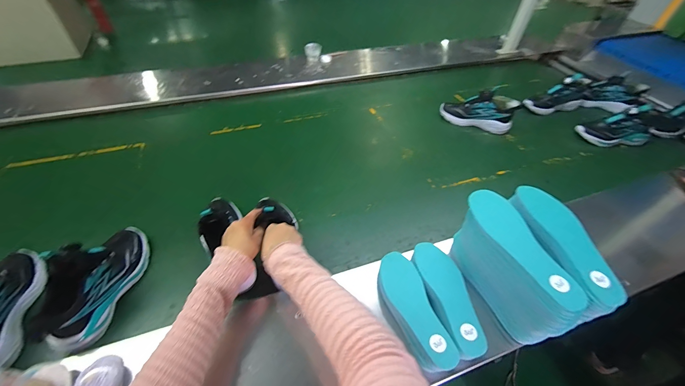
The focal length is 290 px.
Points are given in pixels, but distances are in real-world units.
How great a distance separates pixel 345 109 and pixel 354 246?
578 millimetres

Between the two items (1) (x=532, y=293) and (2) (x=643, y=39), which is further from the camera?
(2) (x=643, y=39)

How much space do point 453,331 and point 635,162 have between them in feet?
3.016

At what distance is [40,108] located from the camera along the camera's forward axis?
3.013 ft

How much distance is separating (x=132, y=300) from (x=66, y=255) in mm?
139

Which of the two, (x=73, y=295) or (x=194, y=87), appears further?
(x=194, y=87)

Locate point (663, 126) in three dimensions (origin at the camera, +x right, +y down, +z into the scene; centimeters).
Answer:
(113.7, -23.4, 103.4)

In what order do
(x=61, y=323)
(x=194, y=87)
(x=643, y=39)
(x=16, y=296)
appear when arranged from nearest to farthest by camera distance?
(x=61, y=323) < (x=16, y=296) < (x=194, y=87) < (x=643, y=39)

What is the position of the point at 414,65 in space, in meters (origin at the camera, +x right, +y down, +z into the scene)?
(0.321, -0.571, 1.311)

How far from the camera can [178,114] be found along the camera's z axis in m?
0.975

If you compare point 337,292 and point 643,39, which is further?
point 643,39

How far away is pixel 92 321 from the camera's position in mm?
500

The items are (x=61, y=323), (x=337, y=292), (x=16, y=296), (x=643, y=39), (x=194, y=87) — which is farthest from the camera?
(x=643, y=39)

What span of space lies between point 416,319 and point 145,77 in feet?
4.056

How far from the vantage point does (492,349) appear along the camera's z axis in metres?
0.538

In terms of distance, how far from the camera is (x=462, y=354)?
475 millimetres

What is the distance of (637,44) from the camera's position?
52.70 inches

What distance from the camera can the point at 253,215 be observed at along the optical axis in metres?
0.559

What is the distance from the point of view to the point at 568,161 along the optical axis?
0.909 meters

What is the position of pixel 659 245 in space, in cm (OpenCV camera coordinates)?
(105.0, 17.3, 96.5)

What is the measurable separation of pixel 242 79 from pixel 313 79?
27.4 centimetres

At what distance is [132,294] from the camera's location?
0.571 m

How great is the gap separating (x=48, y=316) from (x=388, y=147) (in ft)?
2.747
